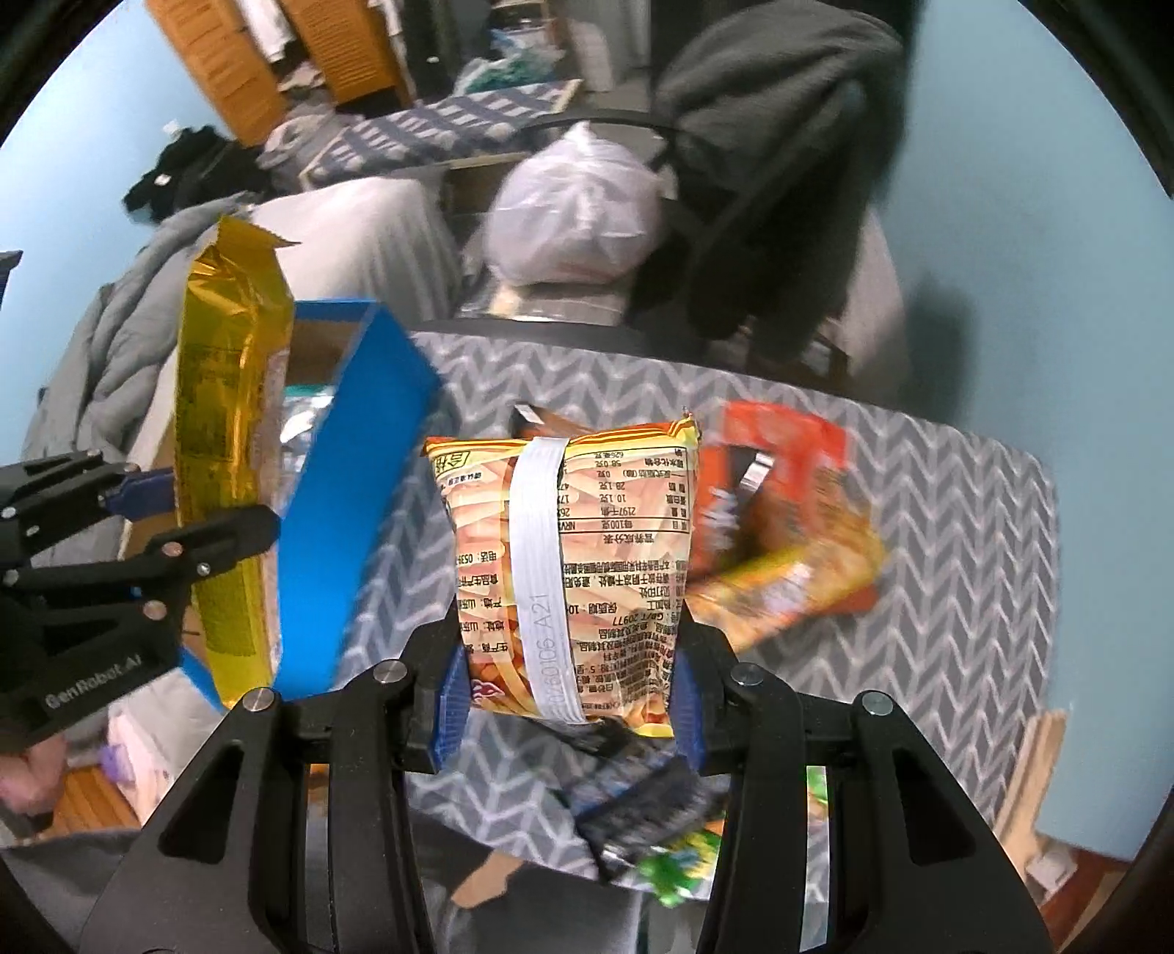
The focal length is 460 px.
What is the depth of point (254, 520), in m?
0.135
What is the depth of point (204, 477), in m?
0.121
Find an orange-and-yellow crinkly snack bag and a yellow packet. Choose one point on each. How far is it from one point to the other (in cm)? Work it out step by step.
Orange-and-yellow crinkly snack bag: pixel (572, 531), depth ≈ 9.0 cm
Yellow packet: pixel (238, 303), depth ≈ 10.9 cm
Offset across the image ≈ 12.4 cm
Depth offset = 10.9 − 9.0 = 1.9 cm
Total distance = √(offset across the image² + depth offset²) = √(12.4² + 1.9²) = 12.5 cm
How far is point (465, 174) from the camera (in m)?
1.293
